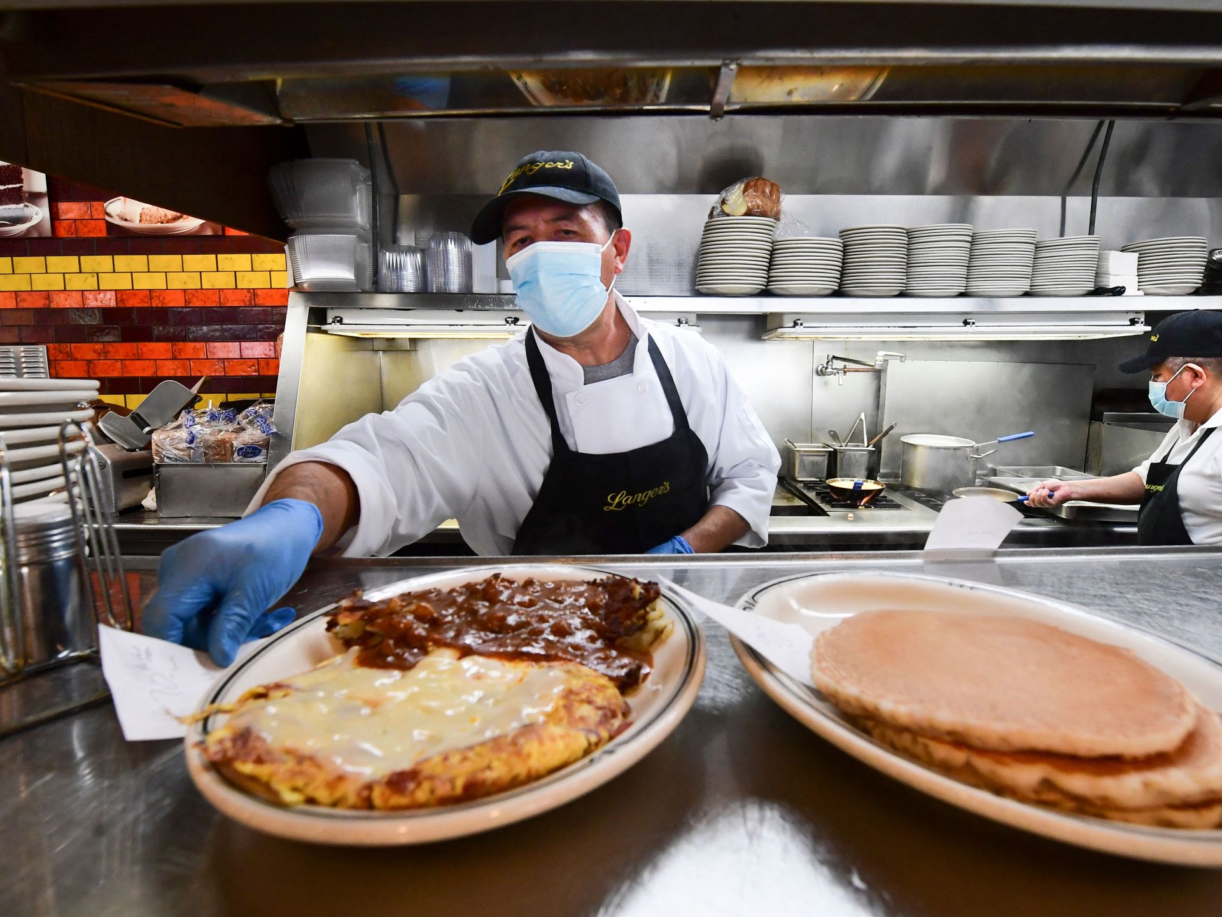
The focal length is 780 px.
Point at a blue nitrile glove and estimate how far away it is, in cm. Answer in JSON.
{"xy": [232, 579], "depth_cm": 55.4}
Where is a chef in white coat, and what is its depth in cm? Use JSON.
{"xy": [508, 436], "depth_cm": 114.1}
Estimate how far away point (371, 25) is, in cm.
55.1
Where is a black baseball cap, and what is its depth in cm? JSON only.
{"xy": [547, 183], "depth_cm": 103.5}
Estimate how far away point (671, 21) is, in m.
0.542
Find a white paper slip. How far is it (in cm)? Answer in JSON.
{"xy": [154, 682], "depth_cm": 45.1}
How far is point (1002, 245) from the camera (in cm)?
150.7
